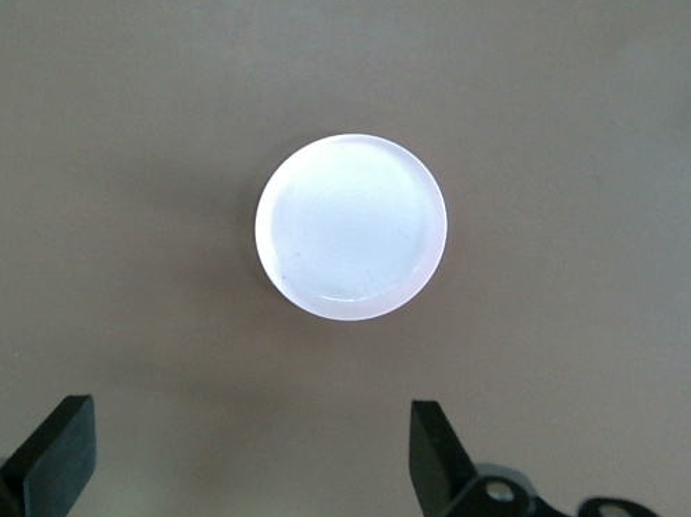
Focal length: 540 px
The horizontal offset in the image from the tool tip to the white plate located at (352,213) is 7.3 cm right.
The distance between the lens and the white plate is 53.2 cm.
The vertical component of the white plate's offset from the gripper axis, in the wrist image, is 2.0 cm up.
